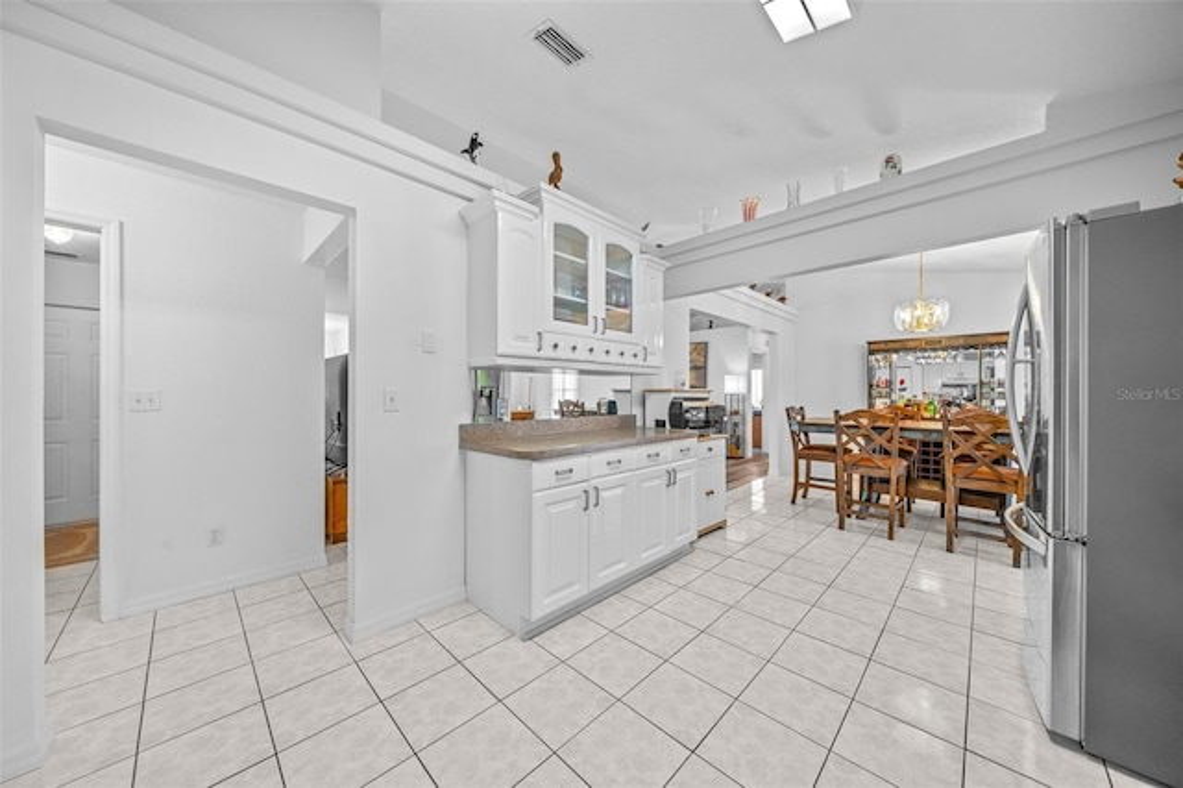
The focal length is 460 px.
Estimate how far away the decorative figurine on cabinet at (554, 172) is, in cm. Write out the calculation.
Endpoints: (558, 151), (553, 187)
Real span ≈ 22.9 cm
Span in pixels = √((558 − 553)² + (187 − 151)²) = 36 px
Depth = focal length × real span / span in pixels = 460 × 22.9 / 36 = 292.6 cm
